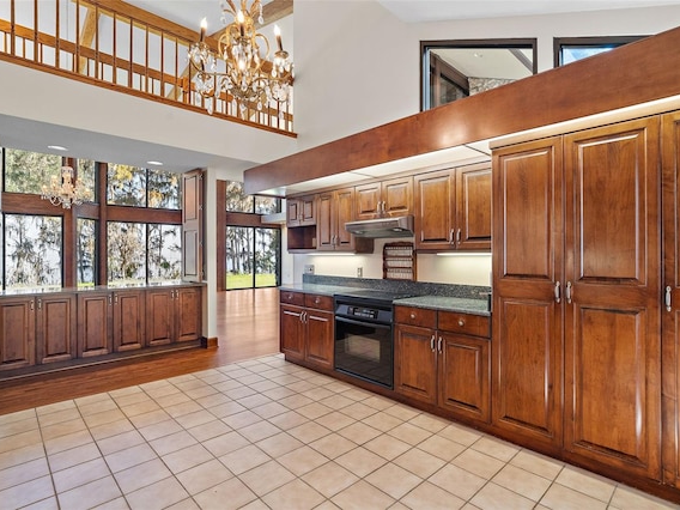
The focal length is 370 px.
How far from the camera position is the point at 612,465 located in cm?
217

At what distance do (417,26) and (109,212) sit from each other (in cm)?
917

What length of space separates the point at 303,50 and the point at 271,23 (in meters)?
1.64

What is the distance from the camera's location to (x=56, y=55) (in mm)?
3728

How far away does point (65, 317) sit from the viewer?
14.6ft

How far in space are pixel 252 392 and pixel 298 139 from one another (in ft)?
12.1

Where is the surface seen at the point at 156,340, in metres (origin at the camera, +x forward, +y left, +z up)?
(5.18, 2.56, -1.19)

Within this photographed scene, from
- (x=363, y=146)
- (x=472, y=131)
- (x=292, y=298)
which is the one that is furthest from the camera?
(x=292, y=298)

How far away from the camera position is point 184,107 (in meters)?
4.44

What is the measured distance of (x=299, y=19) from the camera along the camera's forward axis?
18.5 feet

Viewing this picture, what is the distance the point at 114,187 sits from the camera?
1006cm

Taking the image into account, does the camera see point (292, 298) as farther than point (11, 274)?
No

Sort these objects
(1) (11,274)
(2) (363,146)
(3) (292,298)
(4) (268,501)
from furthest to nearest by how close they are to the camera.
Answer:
1. (1) (11,274)
2. (3) (292,298)
3. (2) (363,146)
4. (4) (268,501)

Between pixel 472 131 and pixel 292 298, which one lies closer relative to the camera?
pixel 472 131

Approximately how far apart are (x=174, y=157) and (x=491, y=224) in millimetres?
4037

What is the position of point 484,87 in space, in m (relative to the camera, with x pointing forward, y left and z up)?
(3.57, -1.39, 1.61)

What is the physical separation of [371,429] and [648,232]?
2231 mm

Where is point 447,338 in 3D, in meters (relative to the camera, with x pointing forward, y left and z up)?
(2.97, -0.86, -0.67)

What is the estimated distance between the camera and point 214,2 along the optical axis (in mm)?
5526

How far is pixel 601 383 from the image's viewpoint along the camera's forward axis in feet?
7.19

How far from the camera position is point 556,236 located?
7.81 ft

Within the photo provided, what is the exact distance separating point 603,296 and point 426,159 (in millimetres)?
1705

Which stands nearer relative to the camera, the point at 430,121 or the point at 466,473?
the point at 466,473
